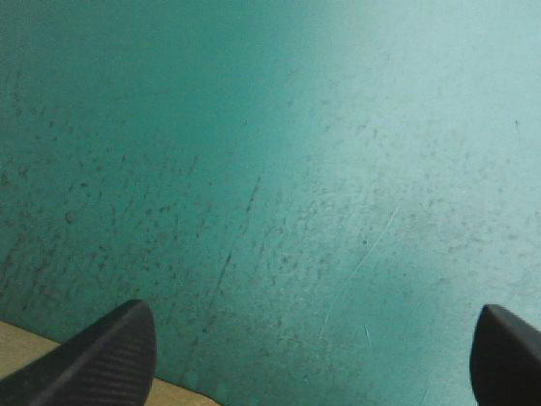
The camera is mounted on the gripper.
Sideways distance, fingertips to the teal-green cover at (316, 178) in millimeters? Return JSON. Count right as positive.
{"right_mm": 4}

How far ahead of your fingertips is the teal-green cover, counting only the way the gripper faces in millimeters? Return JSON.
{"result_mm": 195}

